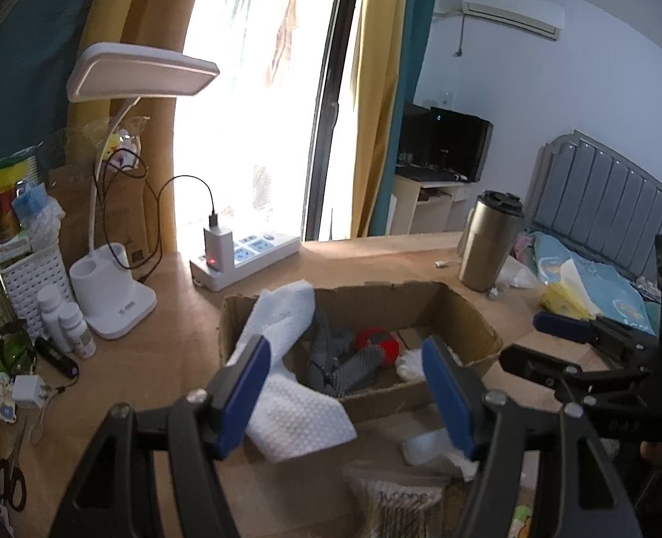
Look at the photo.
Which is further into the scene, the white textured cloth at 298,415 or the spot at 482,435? The more distant is the white textured cloth at 298,415.
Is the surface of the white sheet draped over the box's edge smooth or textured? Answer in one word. Textured
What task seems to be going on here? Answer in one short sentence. A gripper seems to be moving a white cloth into or out of a cardboard box.
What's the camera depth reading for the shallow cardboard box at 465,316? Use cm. Estimated at 30.2 centimetres.
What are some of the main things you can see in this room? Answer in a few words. Lamp, power strip, box, tumbler, curtains, bed
